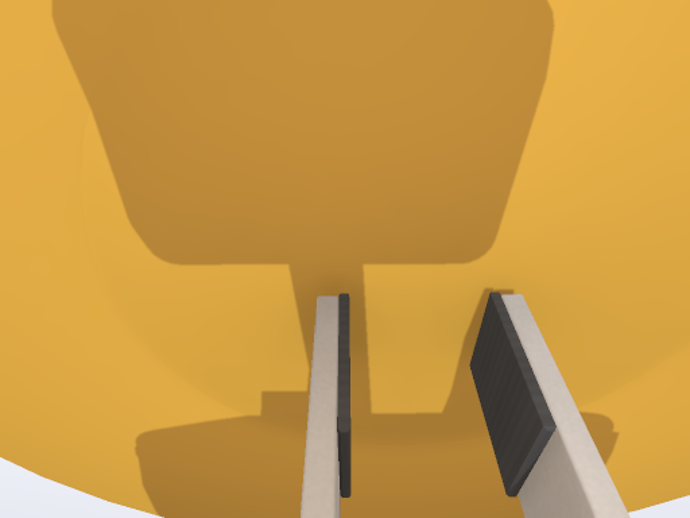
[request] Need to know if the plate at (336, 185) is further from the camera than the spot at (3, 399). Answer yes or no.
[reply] no
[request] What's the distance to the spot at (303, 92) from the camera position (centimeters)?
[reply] Close to 6.0 centimeters.
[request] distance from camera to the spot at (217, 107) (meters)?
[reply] Roughly 0.061 meters from the viewpoint.
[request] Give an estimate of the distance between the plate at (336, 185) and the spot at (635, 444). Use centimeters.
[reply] That's roughly 11.3 centimeters.
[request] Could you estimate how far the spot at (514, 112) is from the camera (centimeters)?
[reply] Somewhere near 6.2 centimeters.
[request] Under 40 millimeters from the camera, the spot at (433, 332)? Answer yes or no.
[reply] no
